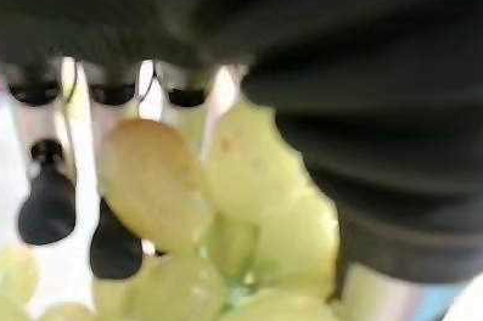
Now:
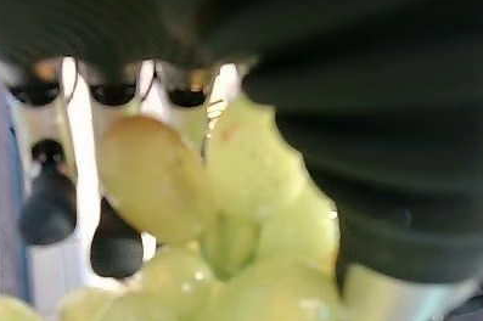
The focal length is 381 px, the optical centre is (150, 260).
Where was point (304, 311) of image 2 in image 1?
moved
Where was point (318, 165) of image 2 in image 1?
on the gripper
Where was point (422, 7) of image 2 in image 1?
on the gripper
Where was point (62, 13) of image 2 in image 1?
on the gripper
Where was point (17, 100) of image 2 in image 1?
on the gripper
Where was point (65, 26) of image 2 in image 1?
on the gripper
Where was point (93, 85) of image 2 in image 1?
on the gripper
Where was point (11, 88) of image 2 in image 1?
on the gripper
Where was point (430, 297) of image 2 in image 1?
on the gripper
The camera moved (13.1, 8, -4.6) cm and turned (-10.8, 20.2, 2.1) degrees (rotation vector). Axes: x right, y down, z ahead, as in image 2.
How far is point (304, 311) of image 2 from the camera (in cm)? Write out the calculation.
Same point in image 1: it moved, so can't triangulate
Depth ≈ 7.8 cm
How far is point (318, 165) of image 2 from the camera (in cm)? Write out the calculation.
Same point in image 1: it moves with the camera, so can't triangulate
Depth ≈ 6.2 cm
